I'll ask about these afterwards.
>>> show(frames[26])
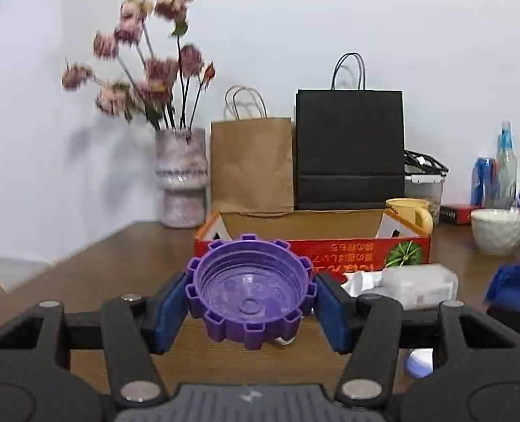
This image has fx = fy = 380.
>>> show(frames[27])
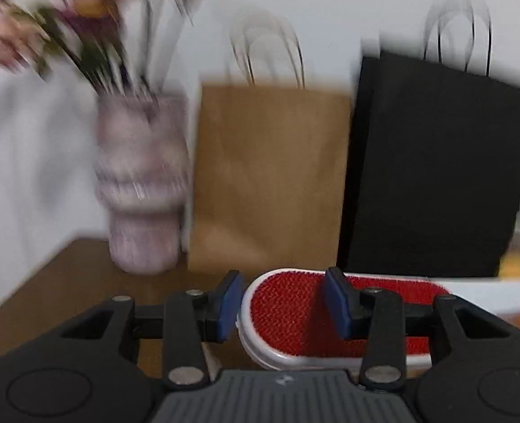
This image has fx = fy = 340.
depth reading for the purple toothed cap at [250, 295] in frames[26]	15cm
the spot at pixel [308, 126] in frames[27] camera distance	42cm
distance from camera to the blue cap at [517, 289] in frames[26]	17cm
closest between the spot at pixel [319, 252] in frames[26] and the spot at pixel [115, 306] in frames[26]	the spot at pixel [115, 306] in frames[26]
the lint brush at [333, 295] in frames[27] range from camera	12cm
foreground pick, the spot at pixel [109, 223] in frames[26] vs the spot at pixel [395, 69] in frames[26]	the spot at pixel [395, 69] in frames[26]
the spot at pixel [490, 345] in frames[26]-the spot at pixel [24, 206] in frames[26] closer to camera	the spot at pixel [490, 345] in frames[26]
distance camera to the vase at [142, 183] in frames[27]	39cm
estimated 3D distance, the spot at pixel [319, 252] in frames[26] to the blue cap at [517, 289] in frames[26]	33cm
